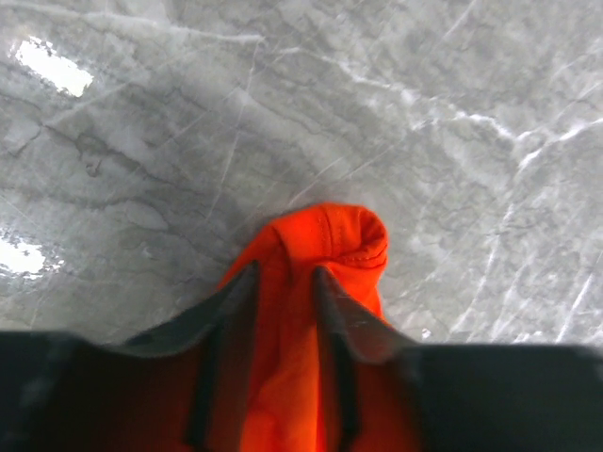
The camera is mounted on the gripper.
The surface at <181, 40> sits 12.1 centimeters from the camera.
The estimated depth of the surface at <343, 202> from the camera is 16.5 centimeters.
Along the camera's viewing axis, the surface at <42, 257> is 11.9 centimeters out.
The z-distance from the camera to the surface at <128, 194> is 12.6 centimeters.
From the viewpoint of this photo, the surface at <160, 313> is 14.1 centimeters away.
